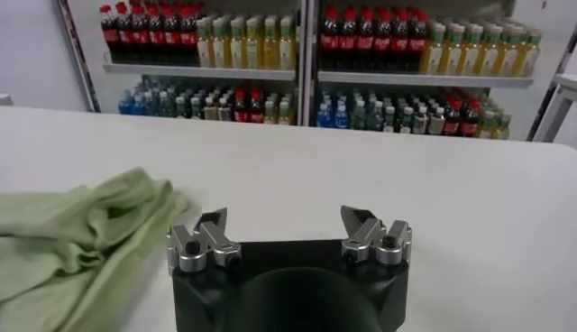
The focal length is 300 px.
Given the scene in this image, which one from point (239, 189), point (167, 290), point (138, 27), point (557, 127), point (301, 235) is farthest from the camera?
point (138, 27)

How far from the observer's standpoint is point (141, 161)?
0.45m

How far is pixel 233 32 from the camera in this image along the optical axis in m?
1.27

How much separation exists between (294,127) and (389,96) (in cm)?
105.5

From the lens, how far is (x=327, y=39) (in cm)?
122.0

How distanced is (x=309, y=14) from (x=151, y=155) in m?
0.88

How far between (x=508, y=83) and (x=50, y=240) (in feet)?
4.94

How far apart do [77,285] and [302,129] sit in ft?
1.32

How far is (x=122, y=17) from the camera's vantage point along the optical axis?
1283 millimetres

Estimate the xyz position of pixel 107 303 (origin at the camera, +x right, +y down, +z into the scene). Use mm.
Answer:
(-155, 112, 249)

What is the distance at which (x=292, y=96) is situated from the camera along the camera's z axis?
4.785ft

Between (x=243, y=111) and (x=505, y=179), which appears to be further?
(x=243, y=111)

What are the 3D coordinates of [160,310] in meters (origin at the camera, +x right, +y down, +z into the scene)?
(-0.112, 0.119, 0.251)

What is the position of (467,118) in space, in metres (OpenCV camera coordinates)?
(0.767, -0.222, 1.297)

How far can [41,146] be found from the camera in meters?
0.48

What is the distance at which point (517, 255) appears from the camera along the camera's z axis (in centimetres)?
30.0

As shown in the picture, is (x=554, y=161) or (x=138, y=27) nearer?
(x=554, y=161)

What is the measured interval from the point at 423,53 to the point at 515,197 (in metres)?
1.02

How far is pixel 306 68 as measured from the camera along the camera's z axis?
1167 mm

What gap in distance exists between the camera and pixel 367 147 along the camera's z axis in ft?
1.63

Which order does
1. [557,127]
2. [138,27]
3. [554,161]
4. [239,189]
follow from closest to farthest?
[239,189] < [554,161] < [557,127] < [138,27]

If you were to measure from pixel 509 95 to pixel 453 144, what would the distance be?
121.6 centimetres
